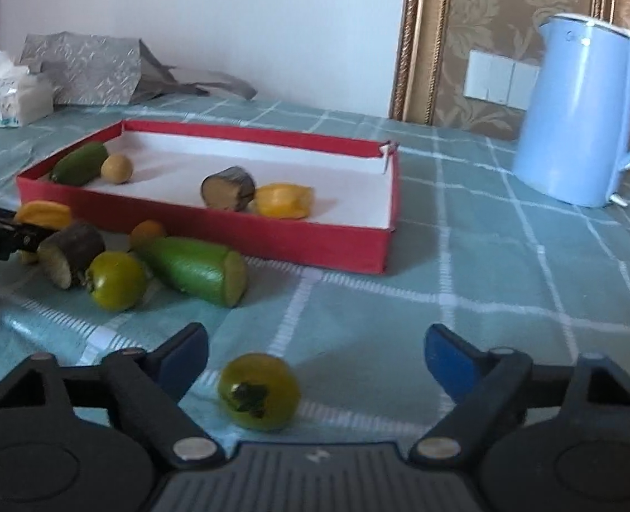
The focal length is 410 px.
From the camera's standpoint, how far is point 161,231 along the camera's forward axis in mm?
269

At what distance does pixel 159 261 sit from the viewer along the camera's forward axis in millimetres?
240

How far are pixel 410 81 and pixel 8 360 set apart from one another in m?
0.739

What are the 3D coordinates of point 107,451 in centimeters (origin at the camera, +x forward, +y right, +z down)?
(5.2, -3.1, 3.0)

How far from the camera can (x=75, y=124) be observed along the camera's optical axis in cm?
53.9

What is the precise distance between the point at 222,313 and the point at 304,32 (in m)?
0.751

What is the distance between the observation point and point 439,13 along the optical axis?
0.633 meters

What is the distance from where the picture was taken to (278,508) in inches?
1.80

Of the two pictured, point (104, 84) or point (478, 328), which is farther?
point (104, 84)

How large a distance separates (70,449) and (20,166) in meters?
0.477

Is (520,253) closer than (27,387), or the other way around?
(27,387)

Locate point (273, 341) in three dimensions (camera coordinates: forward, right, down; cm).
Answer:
(22.1, -2.2, 4.6)

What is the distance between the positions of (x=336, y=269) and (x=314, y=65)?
2.235ft

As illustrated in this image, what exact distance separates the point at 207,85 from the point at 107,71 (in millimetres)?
195

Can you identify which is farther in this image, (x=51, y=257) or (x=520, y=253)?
(x=520, y=253)

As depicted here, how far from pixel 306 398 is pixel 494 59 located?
28.20 inches

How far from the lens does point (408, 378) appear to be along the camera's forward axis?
8.11 inches

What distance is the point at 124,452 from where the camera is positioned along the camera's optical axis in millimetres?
53

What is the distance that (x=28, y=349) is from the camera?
0.603 feet

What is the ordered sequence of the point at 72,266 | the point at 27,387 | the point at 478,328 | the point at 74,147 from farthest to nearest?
the point at 74,147 > the point at 478,328 > the point at 72,266 > the point at 27,387

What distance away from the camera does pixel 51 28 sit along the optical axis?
0.879 m

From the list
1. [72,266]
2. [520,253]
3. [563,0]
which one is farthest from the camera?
[563,0]

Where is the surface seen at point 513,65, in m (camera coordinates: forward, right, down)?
(0.653, 0.372, -0.349)
